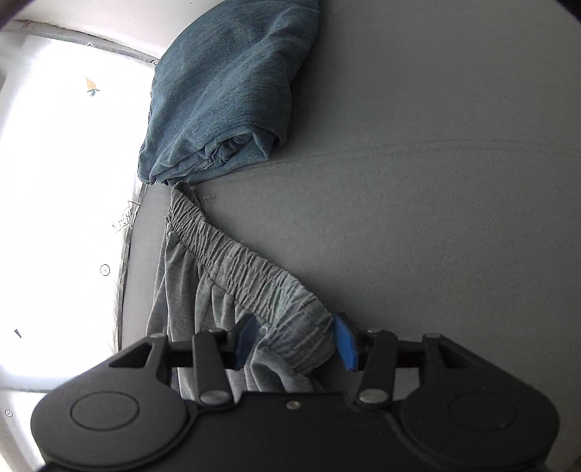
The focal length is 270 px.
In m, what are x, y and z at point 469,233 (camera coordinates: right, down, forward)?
(0.093, -0.010, 0.124)

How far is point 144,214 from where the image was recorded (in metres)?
0.495

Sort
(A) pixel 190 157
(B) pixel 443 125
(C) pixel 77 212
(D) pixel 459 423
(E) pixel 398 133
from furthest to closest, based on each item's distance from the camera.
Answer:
(C) pixel 77 212
(A) pixel 190 157
(E) pixel 398 133
(B) pixel 443 125
(D) pixel 459 423

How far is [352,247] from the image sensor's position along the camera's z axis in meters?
0.174

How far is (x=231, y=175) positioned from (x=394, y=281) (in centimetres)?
20.8

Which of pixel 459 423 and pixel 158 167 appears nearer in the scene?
pixel 459 423

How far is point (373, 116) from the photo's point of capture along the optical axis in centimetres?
17.1

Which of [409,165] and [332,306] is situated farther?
[332,306]

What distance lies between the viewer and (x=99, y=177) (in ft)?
1.517

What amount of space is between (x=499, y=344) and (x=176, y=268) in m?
0.287

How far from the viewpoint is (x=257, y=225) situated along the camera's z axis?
239mm

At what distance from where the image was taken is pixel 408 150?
0.152m

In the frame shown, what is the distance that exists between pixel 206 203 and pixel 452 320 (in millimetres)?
280

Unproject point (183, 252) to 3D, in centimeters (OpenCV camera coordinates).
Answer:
(-12.3, 0.0, 27.7)

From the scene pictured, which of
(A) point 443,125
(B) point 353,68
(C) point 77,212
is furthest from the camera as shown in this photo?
(C) point 77,212

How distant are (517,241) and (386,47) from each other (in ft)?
0.578

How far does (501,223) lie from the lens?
112 mm

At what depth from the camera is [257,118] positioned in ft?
0.590

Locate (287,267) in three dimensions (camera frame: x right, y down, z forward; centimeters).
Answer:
(-0.8, 1.1, 20.9)

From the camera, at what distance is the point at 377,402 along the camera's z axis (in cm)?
5.3

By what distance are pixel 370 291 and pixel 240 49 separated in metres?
0.279

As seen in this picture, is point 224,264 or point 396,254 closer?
point 396,254

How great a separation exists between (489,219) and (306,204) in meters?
0.130
